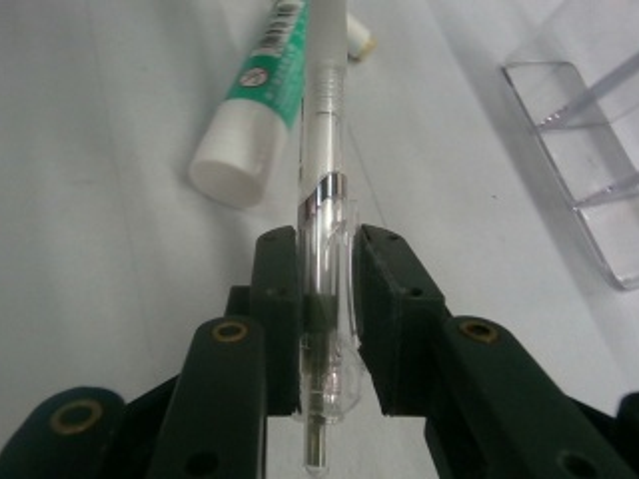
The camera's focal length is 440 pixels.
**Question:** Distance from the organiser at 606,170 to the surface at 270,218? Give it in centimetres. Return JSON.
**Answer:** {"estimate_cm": 17.9}

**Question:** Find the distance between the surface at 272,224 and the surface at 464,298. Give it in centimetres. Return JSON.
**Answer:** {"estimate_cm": 7.9}

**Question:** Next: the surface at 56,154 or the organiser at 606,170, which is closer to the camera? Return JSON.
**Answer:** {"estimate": "surface at 56,154"}

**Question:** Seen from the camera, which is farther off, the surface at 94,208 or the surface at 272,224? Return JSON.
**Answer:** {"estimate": "surface at 272,224"}

